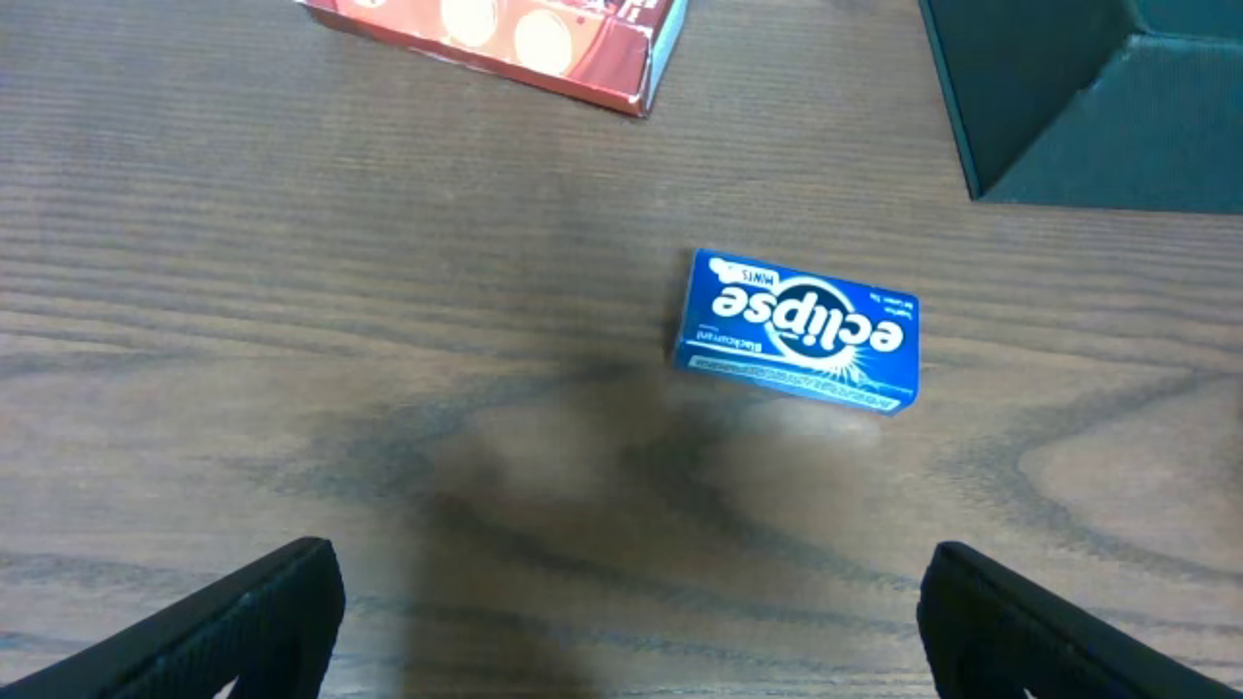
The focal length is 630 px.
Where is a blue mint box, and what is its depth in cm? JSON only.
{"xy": [791, 331], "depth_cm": 19.8}
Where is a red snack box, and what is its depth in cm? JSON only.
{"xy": [579, 47], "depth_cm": 22.7}
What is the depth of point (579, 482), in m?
0.197
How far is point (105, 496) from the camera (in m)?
0.184
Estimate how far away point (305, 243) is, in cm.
22.1
